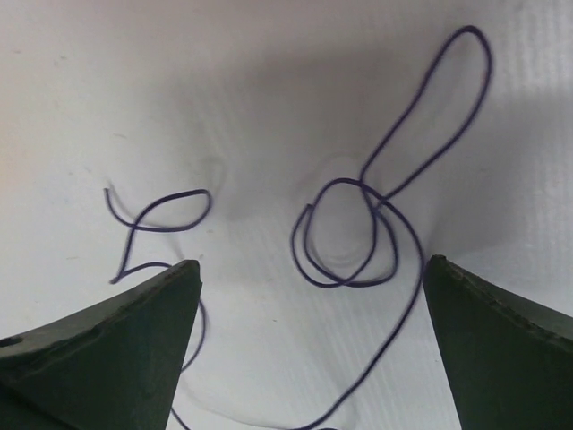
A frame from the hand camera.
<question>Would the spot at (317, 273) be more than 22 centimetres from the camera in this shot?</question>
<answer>Nope</answer>
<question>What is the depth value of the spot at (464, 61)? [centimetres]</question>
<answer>I'd estimate 11.6 centimetres.</answer>
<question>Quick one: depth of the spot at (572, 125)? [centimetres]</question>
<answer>Depth: 11.2 centimetres.</answer>
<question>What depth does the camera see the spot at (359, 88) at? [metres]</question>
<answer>About 0.131 metres.</answer>
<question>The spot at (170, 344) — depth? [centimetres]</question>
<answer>12.0 centimetres.</answer>
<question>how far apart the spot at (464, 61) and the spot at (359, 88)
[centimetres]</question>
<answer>Around 3.4 centimetres, point to point.</answer>
